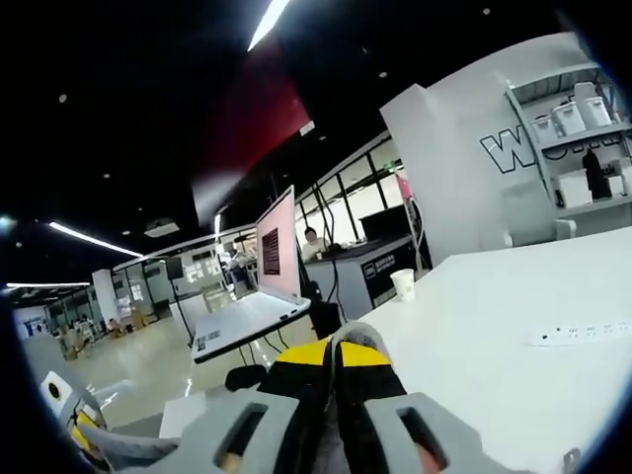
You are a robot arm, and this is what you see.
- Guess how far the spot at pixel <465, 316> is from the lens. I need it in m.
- 0.37 metres
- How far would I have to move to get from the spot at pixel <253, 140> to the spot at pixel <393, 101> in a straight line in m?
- 2.74 metres
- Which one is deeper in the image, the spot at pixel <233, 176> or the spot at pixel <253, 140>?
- The spot at pixel <233, 176>
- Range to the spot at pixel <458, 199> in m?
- 2.06 metres
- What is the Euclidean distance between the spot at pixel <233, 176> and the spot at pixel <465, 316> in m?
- 0.63 metres
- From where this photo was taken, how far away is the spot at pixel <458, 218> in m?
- 2.12 metres
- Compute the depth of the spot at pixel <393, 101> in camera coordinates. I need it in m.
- 2.22 metres
